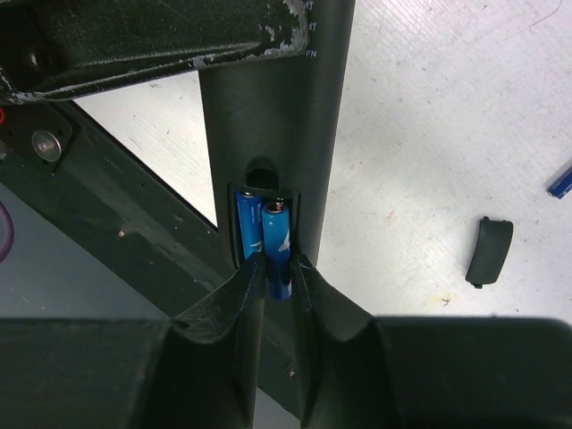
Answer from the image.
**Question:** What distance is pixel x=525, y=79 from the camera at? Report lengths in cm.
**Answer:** 23.6 cm.

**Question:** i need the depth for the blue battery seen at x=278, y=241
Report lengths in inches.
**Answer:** 5.4 in.

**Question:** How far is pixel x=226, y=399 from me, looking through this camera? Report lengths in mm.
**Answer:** 63 mm.

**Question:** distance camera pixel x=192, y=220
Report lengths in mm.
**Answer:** 342 mm.

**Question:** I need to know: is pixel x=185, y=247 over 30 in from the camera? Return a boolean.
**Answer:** False

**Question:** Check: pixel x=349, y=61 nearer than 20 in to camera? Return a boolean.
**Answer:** True

